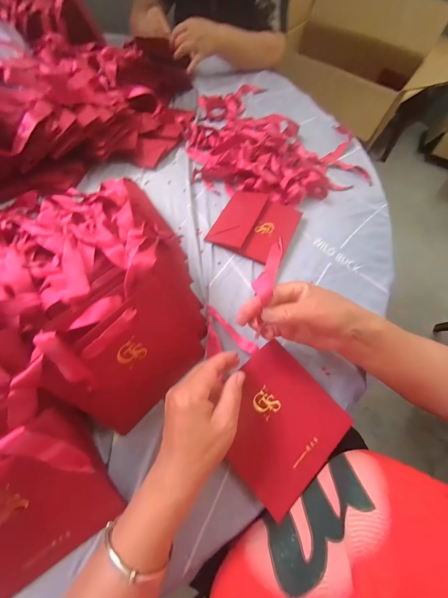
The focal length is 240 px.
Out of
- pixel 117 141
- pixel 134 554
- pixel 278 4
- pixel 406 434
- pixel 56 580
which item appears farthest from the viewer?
pixel 406 434

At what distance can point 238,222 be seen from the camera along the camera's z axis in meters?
0.437

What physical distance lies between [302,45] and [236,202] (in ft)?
5.395

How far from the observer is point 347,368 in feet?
1.086

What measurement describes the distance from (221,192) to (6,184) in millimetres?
390

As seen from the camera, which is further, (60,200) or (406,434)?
(406,434)

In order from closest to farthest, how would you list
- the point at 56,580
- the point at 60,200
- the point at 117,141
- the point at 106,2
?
the point at 56,580 → the point at 60,200 → the point at 117,141 → the point at 106,2

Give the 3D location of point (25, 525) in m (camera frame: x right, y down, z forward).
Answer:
(-0.181, 0.207, 0.221)

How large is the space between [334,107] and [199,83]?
0.640 m

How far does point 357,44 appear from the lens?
125.6 centimetres

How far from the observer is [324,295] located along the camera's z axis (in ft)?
0.847

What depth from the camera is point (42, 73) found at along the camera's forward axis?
0.461m

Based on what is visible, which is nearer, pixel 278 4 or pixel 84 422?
pixel 84 422

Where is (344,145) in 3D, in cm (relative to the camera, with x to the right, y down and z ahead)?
(29.9, -38.2, 60.4)

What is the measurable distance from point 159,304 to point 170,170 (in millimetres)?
397

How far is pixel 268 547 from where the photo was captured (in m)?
0.232

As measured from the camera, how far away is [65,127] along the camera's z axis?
1.471ft

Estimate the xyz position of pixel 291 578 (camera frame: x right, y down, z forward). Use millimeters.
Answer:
(56, 229, 199)

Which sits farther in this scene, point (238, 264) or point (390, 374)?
point (238, 264)

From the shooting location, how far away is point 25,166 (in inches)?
17.34

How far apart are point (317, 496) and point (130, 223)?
0.384 meters

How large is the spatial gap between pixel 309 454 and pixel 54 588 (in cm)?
28.0

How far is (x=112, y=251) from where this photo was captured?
27.4cm
